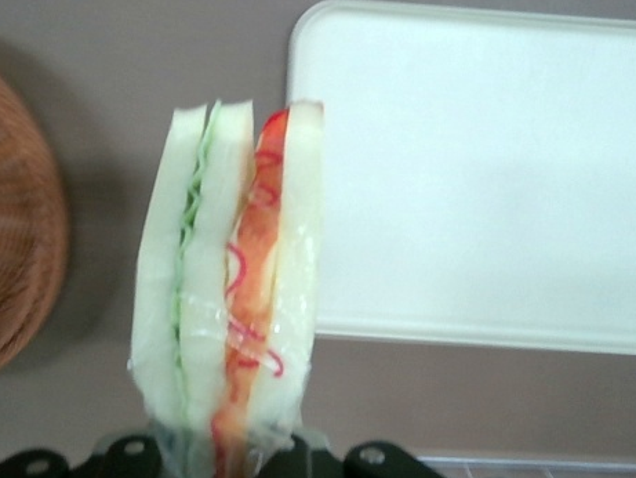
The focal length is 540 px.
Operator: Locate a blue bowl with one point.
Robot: Blue bowl not visible.
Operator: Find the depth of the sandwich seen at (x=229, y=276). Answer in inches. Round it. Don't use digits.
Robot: Five inches.
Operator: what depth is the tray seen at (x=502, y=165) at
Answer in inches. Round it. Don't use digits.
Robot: Seventeen inches.
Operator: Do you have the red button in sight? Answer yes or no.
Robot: No.
